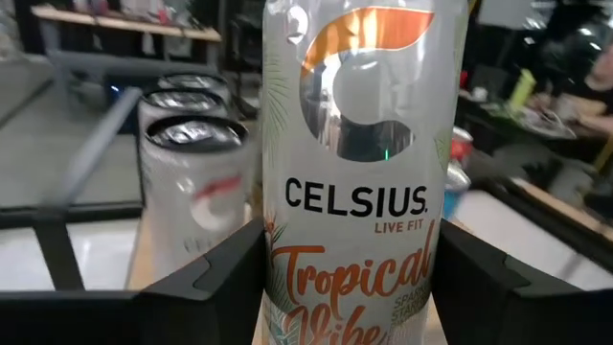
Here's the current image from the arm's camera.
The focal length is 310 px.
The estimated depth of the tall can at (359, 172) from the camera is 0.07 meters.
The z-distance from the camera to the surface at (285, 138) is 0.07 meters.
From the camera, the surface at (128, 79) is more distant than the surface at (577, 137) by 0.92 meters.
